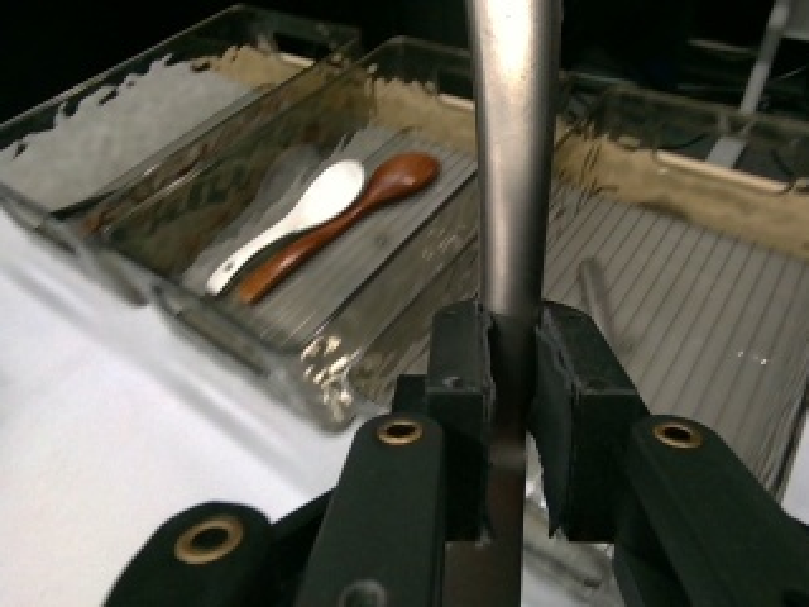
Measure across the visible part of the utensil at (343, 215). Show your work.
Physical size ~ 16.6 cm
Endpoints: (241, 285), (429, 157)
Apparent size = sqrt((429 - 241)**2 + (285 - 157)**2) = 227 px
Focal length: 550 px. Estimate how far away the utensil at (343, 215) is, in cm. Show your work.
Distance = focal length * physical size / apparent size = 550 * 16.6 / 227 = 40.2 cm
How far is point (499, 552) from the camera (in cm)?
9.4
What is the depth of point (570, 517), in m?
0.076
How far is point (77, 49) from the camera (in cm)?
63.1
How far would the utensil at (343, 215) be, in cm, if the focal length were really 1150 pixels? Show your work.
Distance = focal length * physical size / apparent size = 1150 * 16.6 / 227 = 84.1 cm
